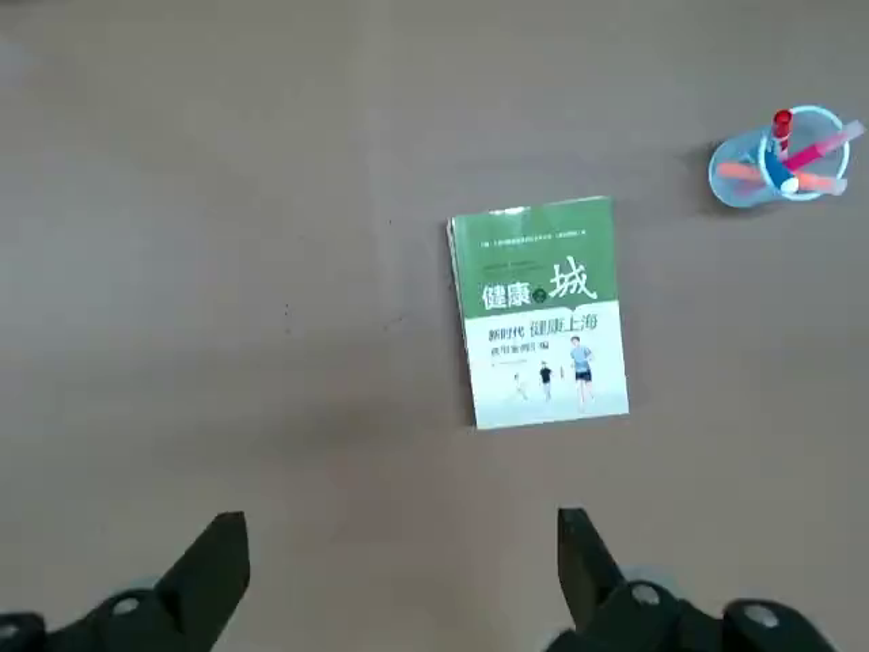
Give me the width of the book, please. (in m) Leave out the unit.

0.174

